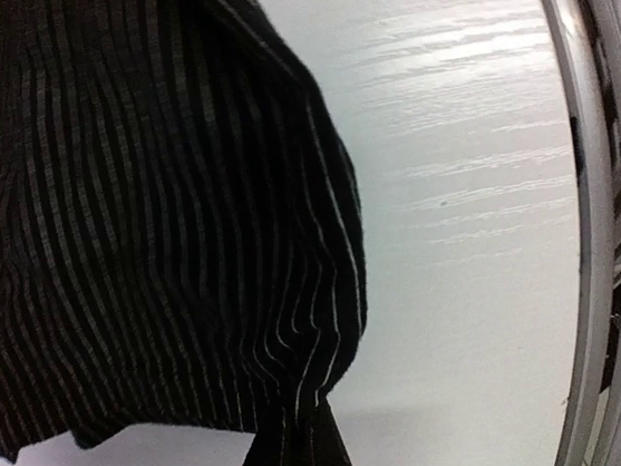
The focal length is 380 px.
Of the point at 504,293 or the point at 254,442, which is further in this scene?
the point at 504,293

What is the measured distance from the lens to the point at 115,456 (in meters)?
0.129

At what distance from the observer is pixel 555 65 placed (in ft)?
0.254

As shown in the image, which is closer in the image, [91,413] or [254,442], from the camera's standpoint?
[254,442]

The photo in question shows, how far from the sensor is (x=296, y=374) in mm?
93

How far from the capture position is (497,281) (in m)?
0.094

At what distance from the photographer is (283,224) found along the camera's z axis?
8.7 cm

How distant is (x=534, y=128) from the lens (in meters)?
0.083

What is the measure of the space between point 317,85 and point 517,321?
0.276 feet

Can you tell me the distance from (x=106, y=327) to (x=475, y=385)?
0.111 meters

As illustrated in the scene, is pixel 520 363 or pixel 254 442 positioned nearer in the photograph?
pixel 254 442

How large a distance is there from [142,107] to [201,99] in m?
0.016

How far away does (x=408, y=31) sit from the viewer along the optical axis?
0.081m

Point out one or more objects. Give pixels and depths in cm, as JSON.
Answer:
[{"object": "bare white tabletop", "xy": [453, 233], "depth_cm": 9.2}]

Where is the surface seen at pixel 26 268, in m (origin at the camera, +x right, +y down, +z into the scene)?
(-0.087, 0.012, 0.094)

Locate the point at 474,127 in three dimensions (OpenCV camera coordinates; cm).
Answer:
(4.0, -2.5, 8.5)

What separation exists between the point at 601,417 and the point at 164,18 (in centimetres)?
18.6

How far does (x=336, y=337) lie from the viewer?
0.091 m
